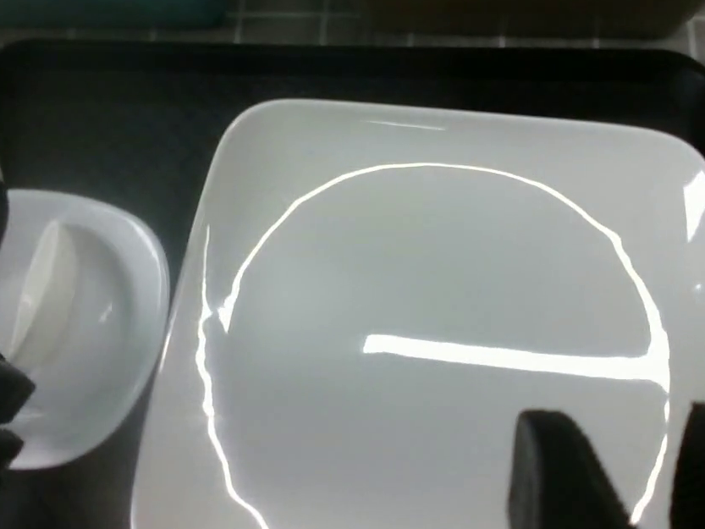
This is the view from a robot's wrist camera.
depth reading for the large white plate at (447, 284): 357 millimetres
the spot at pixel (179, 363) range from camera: 351 millimetres
